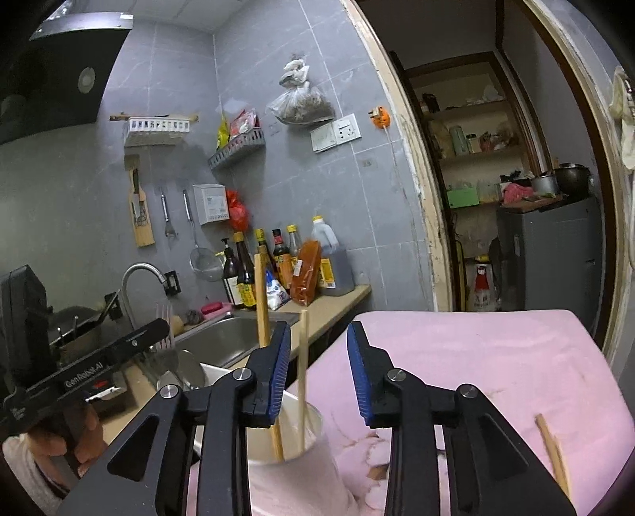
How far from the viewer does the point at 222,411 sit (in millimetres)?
60

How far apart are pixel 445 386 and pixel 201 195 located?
0.927 meters

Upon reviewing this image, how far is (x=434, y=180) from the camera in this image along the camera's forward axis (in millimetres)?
645

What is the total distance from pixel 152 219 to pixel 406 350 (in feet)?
2.815

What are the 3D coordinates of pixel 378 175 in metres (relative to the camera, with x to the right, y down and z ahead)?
(0.189, -0.265, 0.672)

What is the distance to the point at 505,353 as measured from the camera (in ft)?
0.826

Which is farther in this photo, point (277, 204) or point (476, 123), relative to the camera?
point (476, 123)

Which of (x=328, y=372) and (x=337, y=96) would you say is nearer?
(x=328, y=372)

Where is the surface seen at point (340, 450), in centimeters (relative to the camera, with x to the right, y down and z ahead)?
(2.7, 19.6, 20.3)

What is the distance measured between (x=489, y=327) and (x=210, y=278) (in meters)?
0.882

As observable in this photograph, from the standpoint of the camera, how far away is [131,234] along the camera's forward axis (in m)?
0.648

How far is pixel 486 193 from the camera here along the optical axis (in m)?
1.456

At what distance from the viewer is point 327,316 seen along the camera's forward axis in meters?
0.603

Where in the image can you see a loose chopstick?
(552, 453)

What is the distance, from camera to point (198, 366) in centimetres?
21.0

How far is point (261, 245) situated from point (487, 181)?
1.710 m

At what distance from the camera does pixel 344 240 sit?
2.588ft
